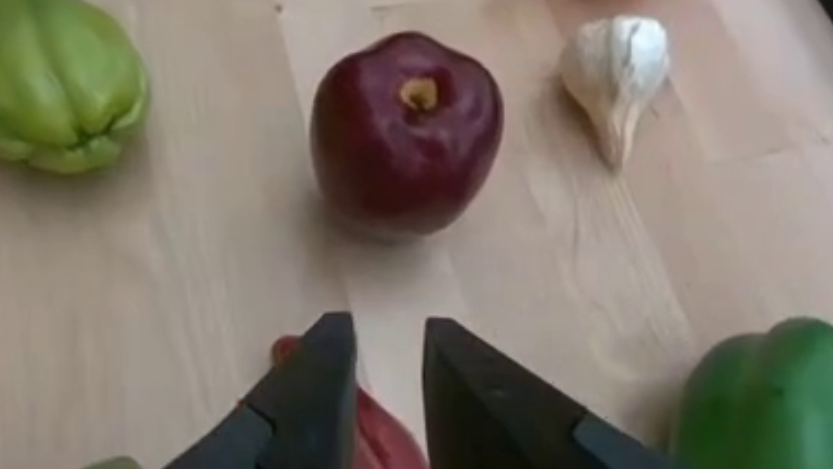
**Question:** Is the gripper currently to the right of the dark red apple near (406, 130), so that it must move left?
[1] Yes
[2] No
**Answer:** [2] No

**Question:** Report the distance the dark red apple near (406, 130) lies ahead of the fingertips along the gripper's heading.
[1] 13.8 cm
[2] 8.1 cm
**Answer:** [1] 13.8 cm

